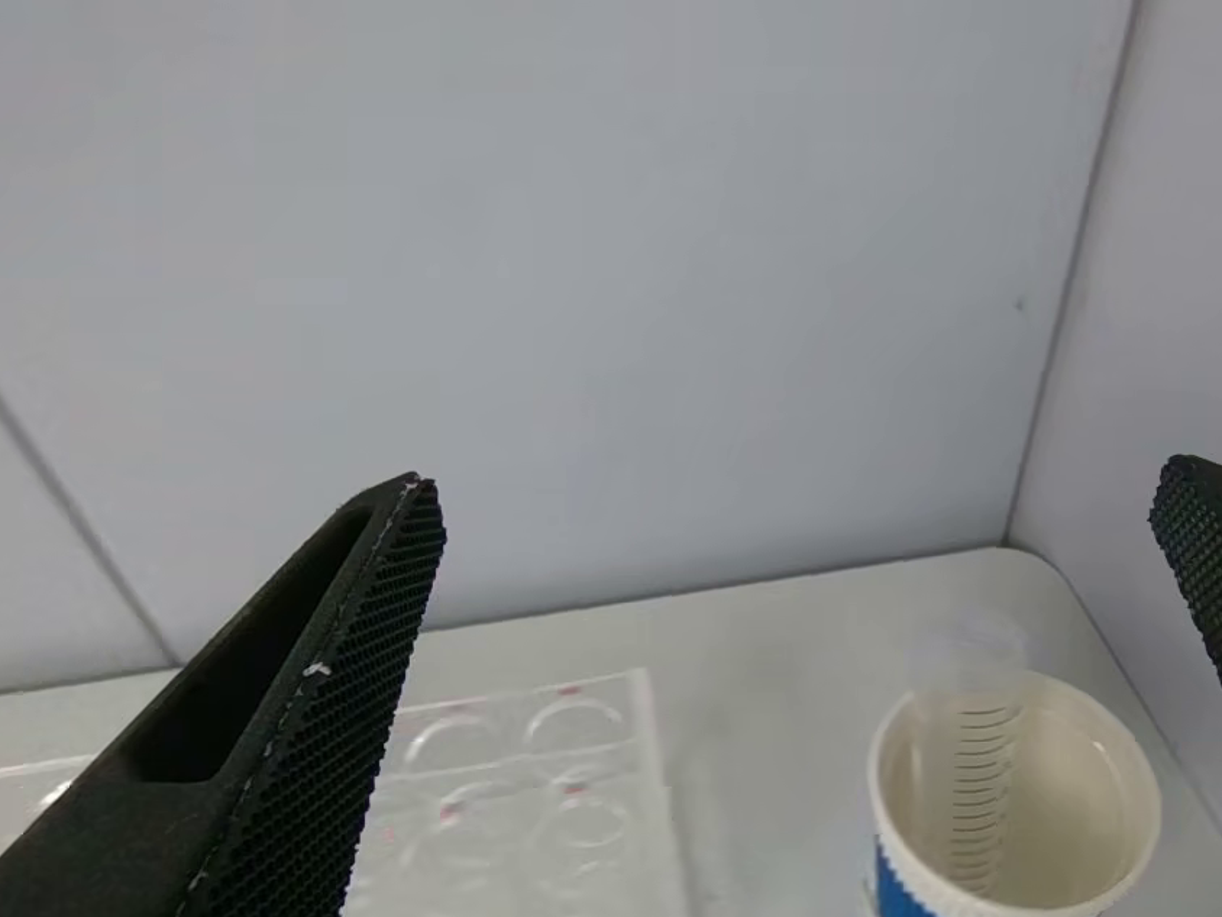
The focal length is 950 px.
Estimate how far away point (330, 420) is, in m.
0.35
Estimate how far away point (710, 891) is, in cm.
32.9
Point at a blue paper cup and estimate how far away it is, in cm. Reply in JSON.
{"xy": [1017, 798], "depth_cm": 28.2}
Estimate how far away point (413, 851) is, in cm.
33.3
